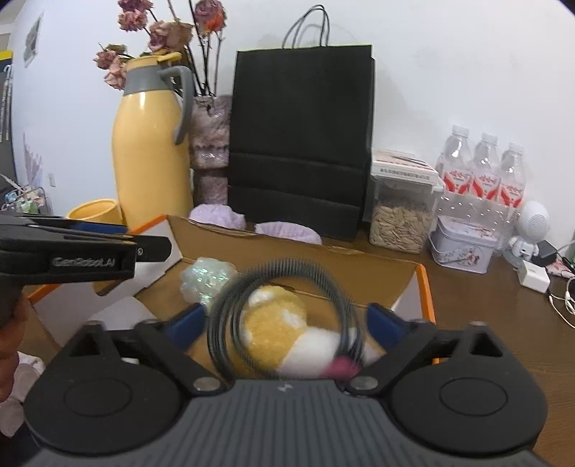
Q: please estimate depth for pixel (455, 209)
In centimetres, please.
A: 41.5 centimetres
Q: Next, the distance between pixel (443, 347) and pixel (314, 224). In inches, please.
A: 15.6 inches
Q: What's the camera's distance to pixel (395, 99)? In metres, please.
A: 0.429 metres
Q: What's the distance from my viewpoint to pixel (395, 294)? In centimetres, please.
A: 27.4 centimetres
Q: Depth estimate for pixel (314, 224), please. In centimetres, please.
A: 46.6 centimetres
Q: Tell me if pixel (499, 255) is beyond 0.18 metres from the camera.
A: yes
